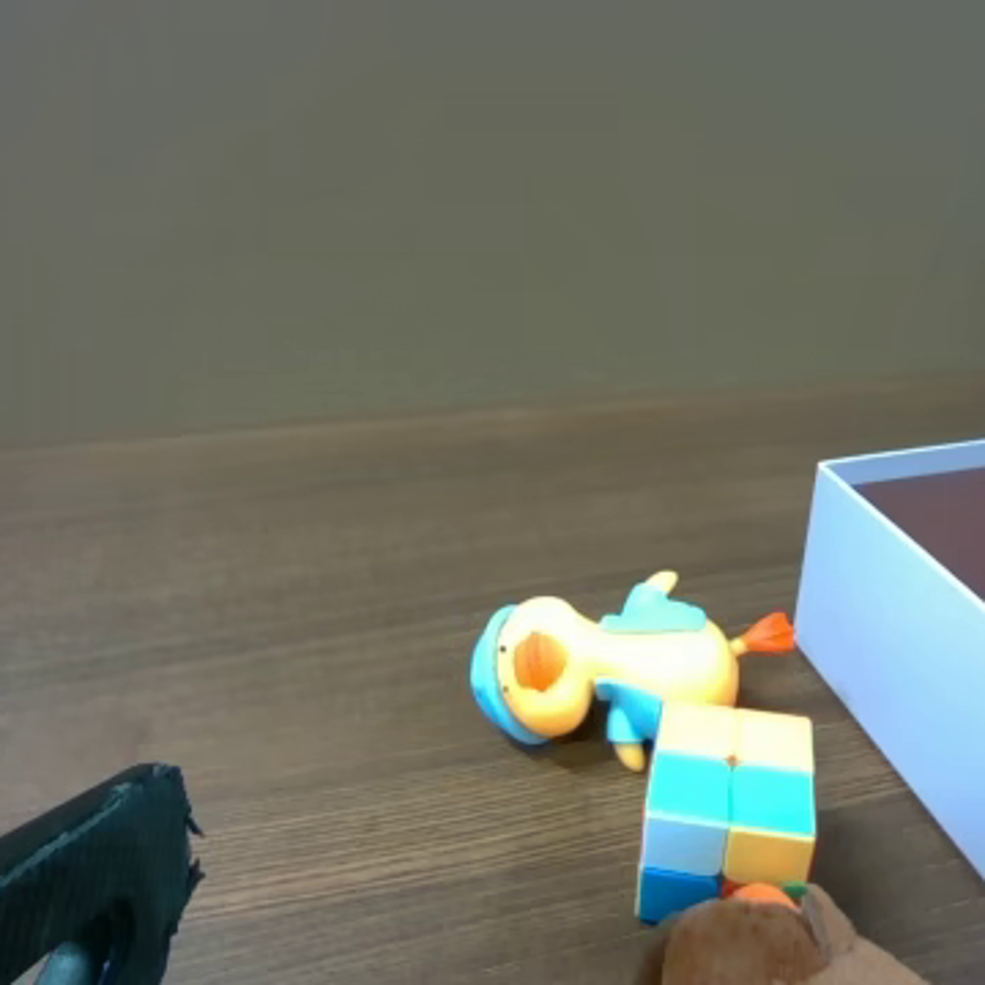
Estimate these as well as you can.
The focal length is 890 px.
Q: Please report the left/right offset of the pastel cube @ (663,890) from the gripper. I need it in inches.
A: Estimate: 0.5 in right.
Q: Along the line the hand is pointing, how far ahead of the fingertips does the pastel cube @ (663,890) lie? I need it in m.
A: 0.117 m or so.
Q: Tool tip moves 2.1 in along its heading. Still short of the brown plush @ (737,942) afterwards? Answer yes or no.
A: Yes
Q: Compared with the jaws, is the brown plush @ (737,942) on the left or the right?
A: Going by the photo, right.
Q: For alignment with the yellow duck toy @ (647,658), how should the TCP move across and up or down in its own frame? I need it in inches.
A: It's 0.4 in right and 4.9 in down in the gripper's frame.
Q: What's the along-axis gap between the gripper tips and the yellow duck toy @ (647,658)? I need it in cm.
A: 19.6 cm or so.
